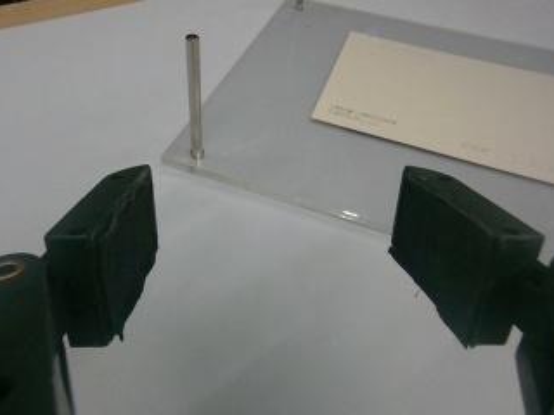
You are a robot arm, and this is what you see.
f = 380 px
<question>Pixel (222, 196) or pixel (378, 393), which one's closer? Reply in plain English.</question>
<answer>Should be pixel (378, 393).</answer>
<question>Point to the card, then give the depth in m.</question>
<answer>(473, 104), 0.269 m</answer>
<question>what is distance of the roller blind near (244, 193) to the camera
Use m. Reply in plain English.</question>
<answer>I can't answer that: there isn't a roller blind in the photo.</answer>
